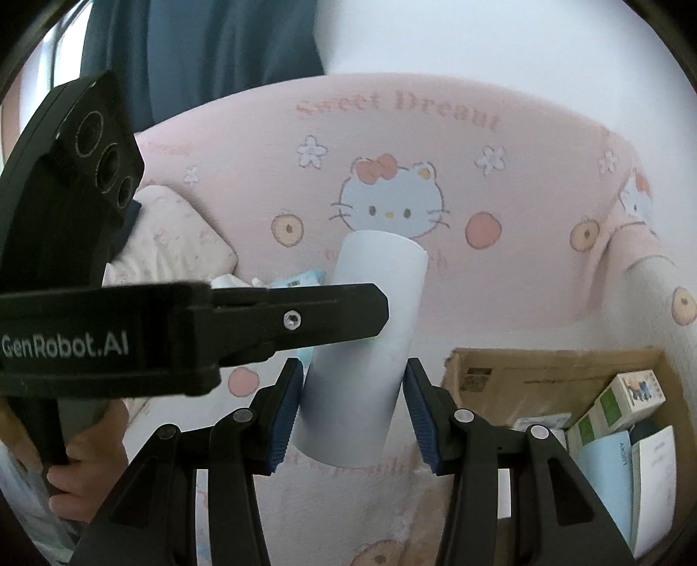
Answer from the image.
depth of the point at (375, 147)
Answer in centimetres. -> 39.9 cm
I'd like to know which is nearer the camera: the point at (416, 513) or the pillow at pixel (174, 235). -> the point at (416, 513)
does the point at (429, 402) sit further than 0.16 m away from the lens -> no
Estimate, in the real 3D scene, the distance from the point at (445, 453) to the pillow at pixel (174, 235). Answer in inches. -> 22.7 in
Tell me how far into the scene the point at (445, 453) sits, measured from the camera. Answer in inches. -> 2.6 in
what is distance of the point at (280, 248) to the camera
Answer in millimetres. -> 517 mm
